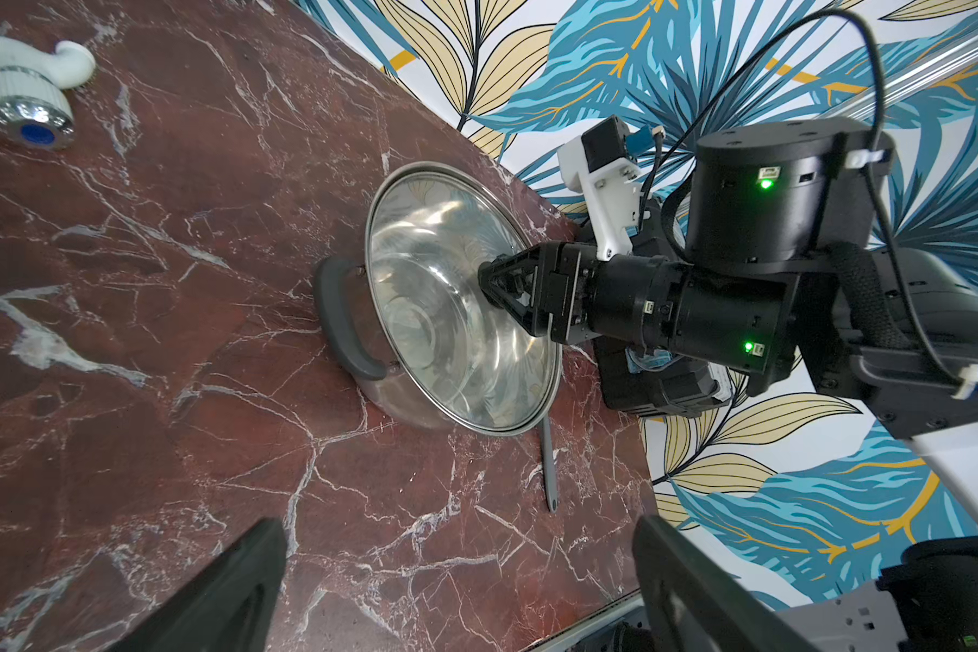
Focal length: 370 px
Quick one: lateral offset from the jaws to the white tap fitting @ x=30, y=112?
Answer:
269mm to the left
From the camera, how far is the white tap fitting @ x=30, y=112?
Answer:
roughly 229mm
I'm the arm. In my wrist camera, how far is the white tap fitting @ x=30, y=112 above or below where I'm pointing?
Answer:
96mm up
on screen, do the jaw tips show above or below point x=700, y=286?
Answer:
below
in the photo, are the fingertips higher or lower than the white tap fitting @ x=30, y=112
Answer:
lower
